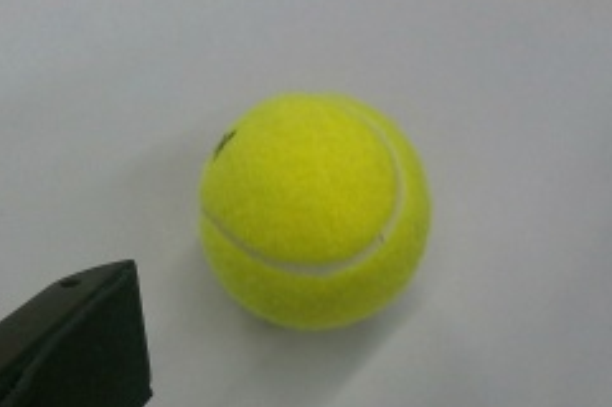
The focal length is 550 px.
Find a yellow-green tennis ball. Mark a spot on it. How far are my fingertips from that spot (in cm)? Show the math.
Where the fingertips would meet: at (404, 282), depth ≈ 11.2 cm
Yellow-green tennis ball: at (313, 189), depth ≈ 12.8 cm
Forward = object depth − fingertip depth = 12.8 − 11.2 = 1.6 cm
Right of the fingertips ≈ -2.0 cm
Down from the fingertips ≈ -2.1 cm
Distance = √(forward² + right² + down²) = √(1.6² + (-2.0)² + (-2.1)²) = 3.3 cm
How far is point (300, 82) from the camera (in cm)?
22.5
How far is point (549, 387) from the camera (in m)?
0.199
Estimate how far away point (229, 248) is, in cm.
13.8
